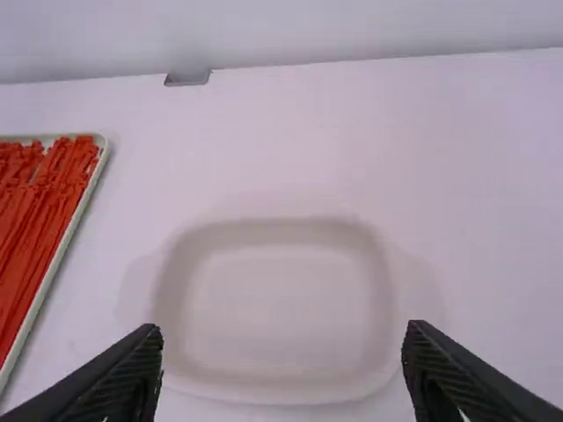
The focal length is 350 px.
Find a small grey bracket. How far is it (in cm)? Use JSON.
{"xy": [200, 78], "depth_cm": 48.2}
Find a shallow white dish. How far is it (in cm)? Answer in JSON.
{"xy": [276, 311], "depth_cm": 28.6}
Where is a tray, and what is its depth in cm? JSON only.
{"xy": [47, 138], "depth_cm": 44.0}
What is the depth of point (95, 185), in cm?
39.3
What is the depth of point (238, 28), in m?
0.454
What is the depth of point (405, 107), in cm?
39.9
